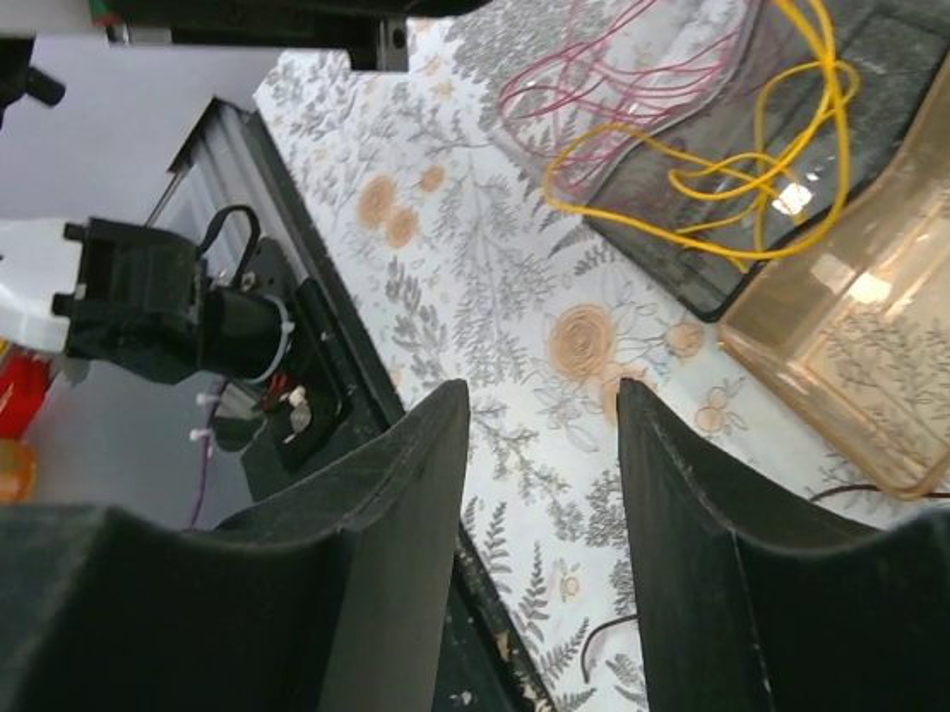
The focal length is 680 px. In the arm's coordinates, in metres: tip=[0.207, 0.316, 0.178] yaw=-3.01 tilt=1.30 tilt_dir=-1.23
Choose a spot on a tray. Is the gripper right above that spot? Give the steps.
Tray: pixel (949, 288)
Spot straight below the gripper: (777, 470)
Error right in the image ≈ 0.073 m
Error up in the image ≈ 0.062 m
Image right, in the arm's axes = (cos(yaw), sin(yaw)) = (cos(-3.01), sin(-3.01)) = (-0.991, -0.131)
Image up, in the arm's axes = (-sin(yaw), cos(yaw)) = (0.131, -0.991)
Move = error right * image right + error up * image up = 0.073 * (-0.991, -0.131) + 0.062 * (0.131, -0.991) = (-0.064, -0.071) m
Goal = tip + move = (0.207, 0.316) + (-0.064, -0.071) = (0.143, 0.245) m
Length of the move = sqrt((-0.064)^2 + (-0.071)^2) = 0.096 m
Lined up (within 0.02 m)? 0.096 >= 0.02, so no
